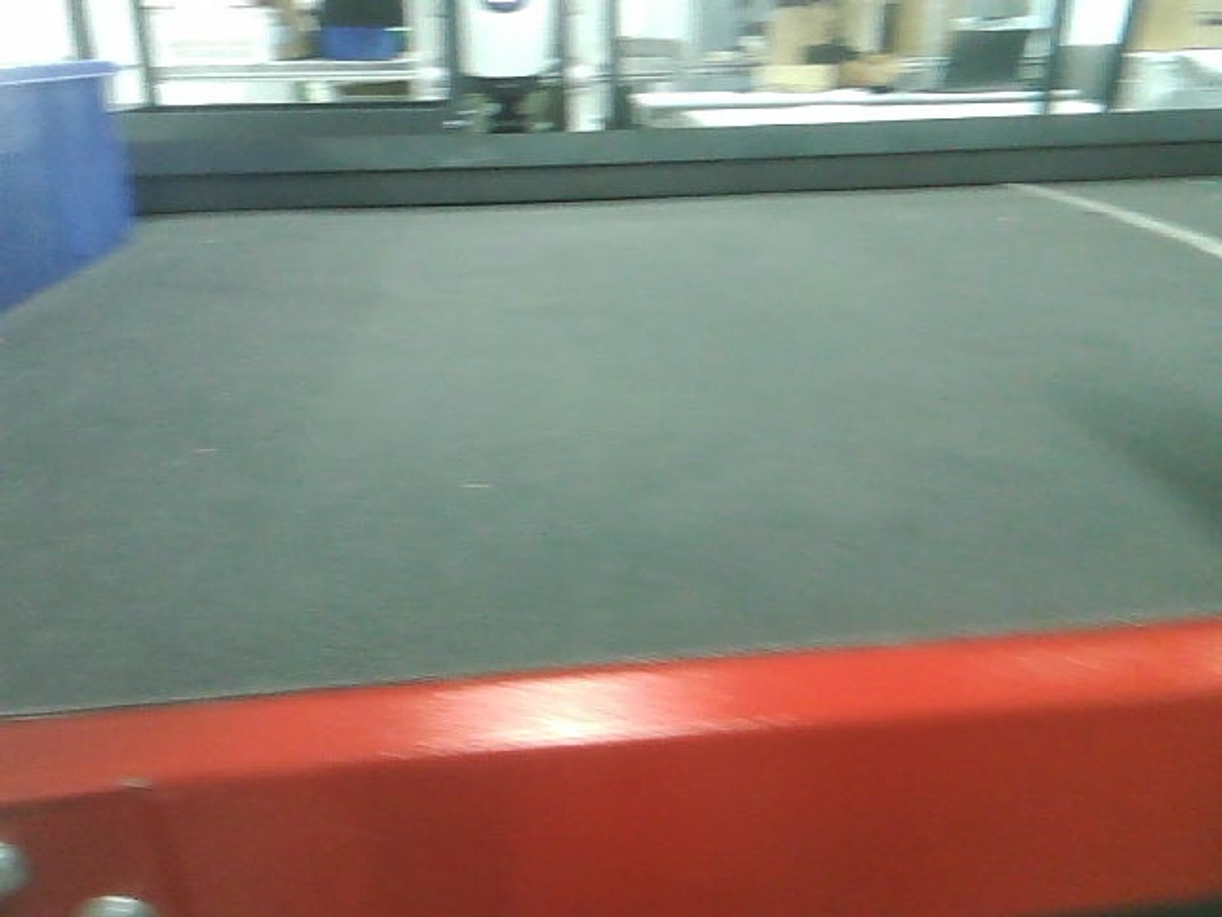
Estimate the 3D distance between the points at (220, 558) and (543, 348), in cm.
31.1
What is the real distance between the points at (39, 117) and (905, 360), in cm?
69.2
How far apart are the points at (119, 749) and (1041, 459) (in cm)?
40.2
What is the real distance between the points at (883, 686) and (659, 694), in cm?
7.1
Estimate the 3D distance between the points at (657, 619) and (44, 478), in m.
0.322
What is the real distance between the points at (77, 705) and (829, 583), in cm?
25.9
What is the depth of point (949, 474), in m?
0.438
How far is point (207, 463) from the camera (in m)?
0.474
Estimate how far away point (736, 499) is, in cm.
41.7
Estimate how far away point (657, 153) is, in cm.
110.2
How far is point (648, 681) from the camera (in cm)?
30.1
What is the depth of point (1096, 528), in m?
0.388
